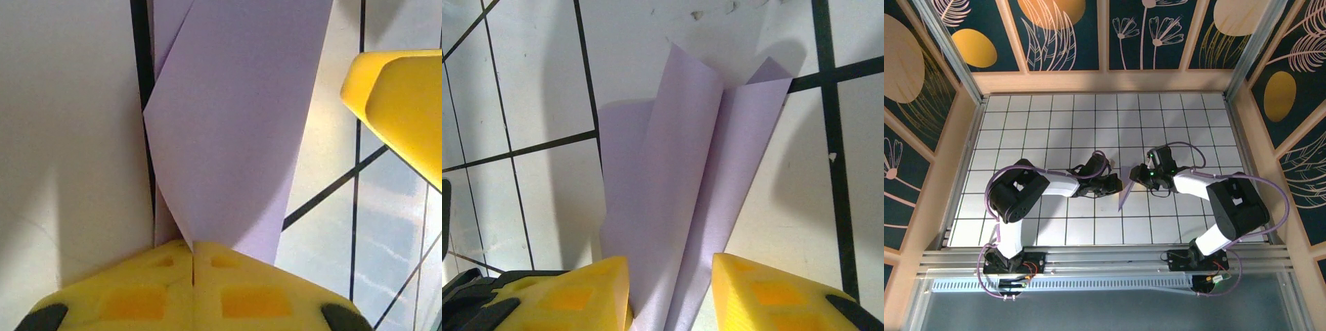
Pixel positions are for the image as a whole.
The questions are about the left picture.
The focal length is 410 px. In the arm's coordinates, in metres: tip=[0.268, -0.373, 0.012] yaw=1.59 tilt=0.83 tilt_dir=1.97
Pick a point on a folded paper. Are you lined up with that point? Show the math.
Folded paper: pixel (246, 70)
Spot straight below the gripper: (181, 256)
Gap right in the image ~ 0.017 m
Gap up in the image ~ 0.043 m
Image right, in the arm's axes = (cos(yaw), sin(yaw)) = (cos(1.59), sin(1.59)) = (-0.019, 1.000)
Image up, in the arm's axes = (-sin(yaw), cos(yaw)) = (-1.000, -0.019)
Move = gap right * image right + gap up * image up = 0.017 * (-0.019, 1.000) + 0.043 * (-1.000, -0.019) = (-0.043, 0.016) m
Target = tip + move = (0.268, -0.373) + (-0.043, 0.016) = (0.225, -0.357) m
Length of the move = sqrt((-0.043)**2 + 0.016**2) = 0.046 m
Lined up (within 0.02 m)? 0.046 >= 0.02, so no
